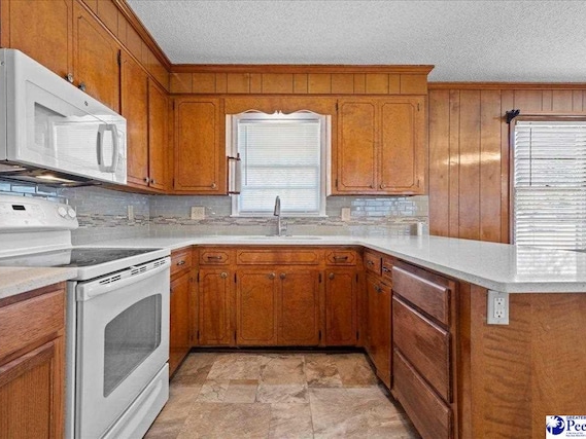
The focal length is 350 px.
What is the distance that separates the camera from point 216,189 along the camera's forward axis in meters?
3.12

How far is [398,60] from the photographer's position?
9.90 ft

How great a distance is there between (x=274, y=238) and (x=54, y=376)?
1971mm

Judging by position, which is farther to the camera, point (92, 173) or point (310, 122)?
point (310, 122)

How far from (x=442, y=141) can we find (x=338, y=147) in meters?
1.20

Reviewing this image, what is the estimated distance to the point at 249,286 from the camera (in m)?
2.75

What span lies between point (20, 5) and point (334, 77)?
2.32 meters

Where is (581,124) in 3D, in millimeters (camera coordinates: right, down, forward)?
(2942, -968, 3661)

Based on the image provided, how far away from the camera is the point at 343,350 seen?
281cm

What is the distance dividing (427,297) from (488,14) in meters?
2.06

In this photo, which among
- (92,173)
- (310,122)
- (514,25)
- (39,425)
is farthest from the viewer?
(310,122)

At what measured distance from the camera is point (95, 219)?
2.37 meters

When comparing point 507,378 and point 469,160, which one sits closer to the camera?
point 507,378

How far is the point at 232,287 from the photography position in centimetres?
275

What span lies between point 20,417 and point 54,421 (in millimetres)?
185

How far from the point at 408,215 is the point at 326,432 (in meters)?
2.22

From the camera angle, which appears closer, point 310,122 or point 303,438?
point 303,438

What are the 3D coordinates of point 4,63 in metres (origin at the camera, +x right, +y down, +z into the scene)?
(-1.01, -0.55, 1.21)

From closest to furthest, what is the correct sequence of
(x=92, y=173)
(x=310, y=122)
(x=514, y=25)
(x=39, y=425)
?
(x=39, y=425), (x=92, y=173), (x=514, y=25), (x=310, y=122)

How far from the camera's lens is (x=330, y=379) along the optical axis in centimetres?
233

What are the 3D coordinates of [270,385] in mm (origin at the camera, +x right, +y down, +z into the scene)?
(-147, 1062, 2251)

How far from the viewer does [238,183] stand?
3.17 metres

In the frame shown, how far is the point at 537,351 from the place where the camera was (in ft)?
3.73
